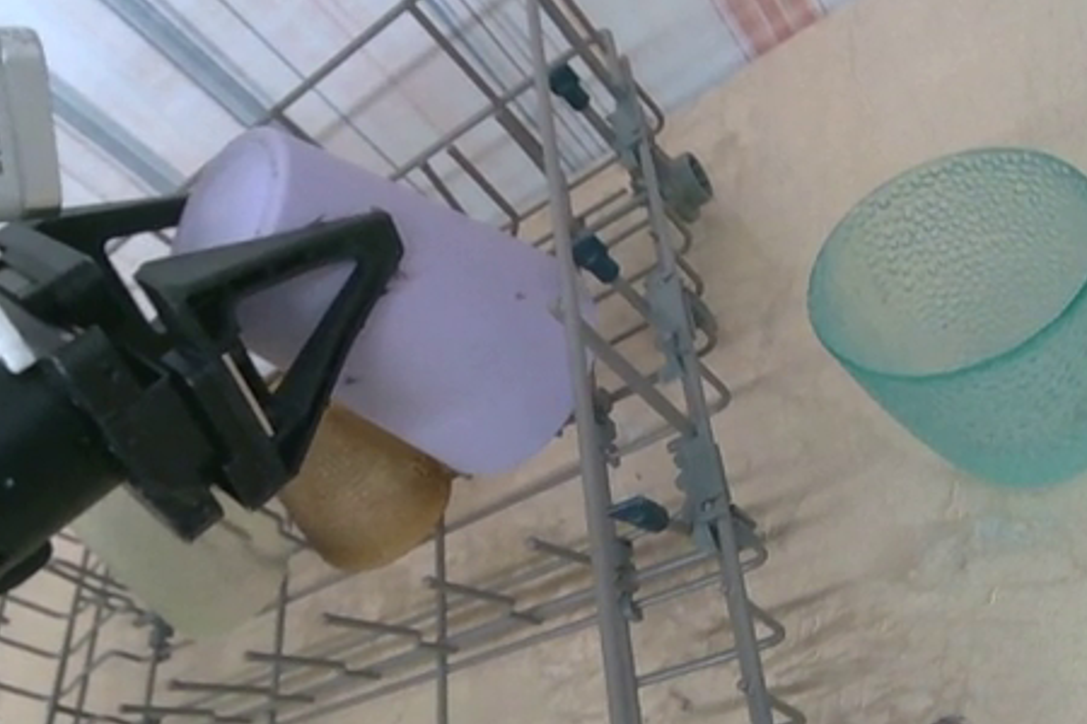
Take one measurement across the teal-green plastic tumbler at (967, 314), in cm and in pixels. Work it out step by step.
Physical size ≈ 10.3 cm
Opposite edges: (951, 155), (984, 479)
Size in the image = √((984 − 951)² + (479 − 155)²) = 326 px
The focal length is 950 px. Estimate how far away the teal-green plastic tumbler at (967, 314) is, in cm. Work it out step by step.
Distance from the camera = focal length × physical size / size in the image = 950 × 10.3 / 326 = 30.0 cm
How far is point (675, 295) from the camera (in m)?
0.347
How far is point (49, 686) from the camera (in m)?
0.652
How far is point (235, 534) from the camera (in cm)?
46.8
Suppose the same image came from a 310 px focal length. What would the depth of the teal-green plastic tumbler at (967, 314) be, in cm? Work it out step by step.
Distance from the camera = focal length × physical size / size in the image = 310 × 10.3 / 326 = 9.8 cm
